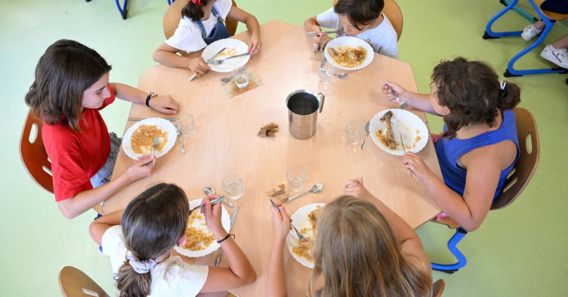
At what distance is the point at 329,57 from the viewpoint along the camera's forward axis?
1772 mm

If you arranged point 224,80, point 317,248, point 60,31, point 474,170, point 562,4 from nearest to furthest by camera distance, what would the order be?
point 317,248 < point 474,170 < point 224,80 < point 562,4 < point 60,31

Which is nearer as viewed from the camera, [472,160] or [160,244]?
[160,244]

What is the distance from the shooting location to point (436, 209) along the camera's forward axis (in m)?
1.32

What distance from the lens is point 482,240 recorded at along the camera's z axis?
211 centimetres

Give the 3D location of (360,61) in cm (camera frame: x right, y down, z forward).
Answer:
(40, -46, 178)

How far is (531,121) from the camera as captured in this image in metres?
1.45

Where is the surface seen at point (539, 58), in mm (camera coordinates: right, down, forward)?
(2278, -806, 3041)

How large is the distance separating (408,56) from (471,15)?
36.2 inches

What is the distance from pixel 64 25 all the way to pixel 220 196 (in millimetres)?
3203

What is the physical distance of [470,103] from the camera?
4.36 ft

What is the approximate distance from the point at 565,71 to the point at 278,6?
2631 millimetres

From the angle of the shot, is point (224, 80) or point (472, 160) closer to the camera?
point (472, 160)

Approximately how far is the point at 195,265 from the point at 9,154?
2226 millimetres

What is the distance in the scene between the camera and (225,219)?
126 centimetres

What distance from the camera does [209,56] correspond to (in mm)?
1830

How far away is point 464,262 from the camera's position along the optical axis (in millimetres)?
1784

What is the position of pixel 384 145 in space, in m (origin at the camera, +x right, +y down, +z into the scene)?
(0.43, -0.01, 1.46)

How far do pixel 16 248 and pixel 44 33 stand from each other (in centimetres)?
222

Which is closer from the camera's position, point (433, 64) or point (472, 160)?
point (472, 160)

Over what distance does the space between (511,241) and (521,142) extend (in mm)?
925

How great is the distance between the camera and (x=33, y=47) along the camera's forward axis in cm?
320

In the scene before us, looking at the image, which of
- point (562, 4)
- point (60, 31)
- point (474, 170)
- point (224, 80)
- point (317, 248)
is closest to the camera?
point (317, 248)
